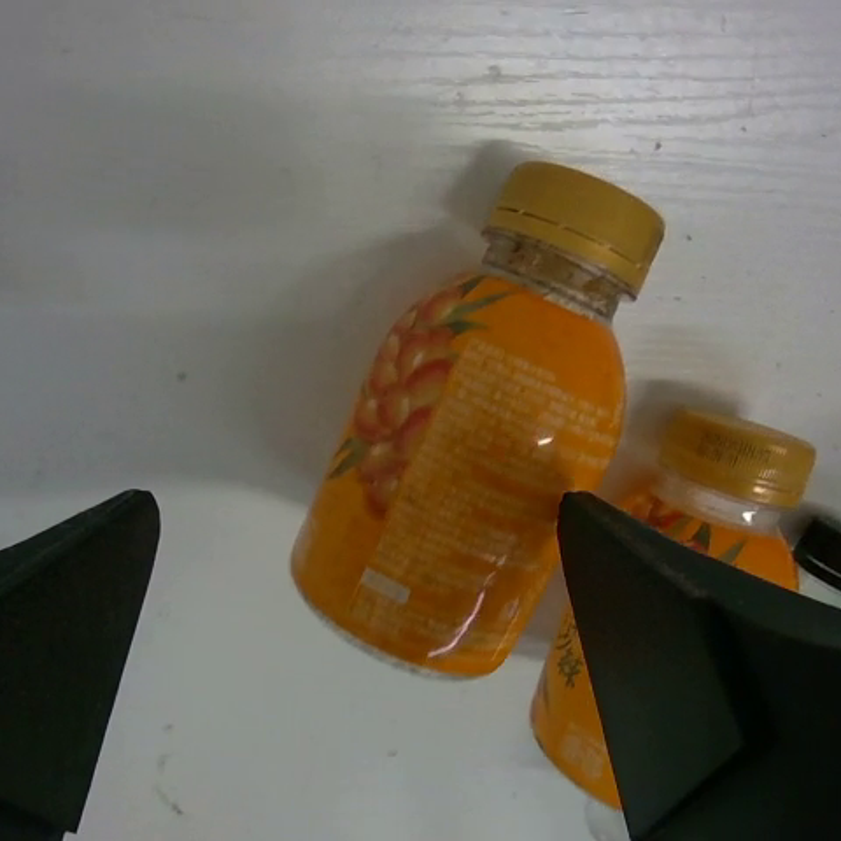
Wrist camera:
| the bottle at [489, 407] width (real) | 0.057 m. |
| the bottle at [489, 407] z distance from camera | 0.143 m. |
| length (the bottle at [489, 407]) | 0.113 m. |
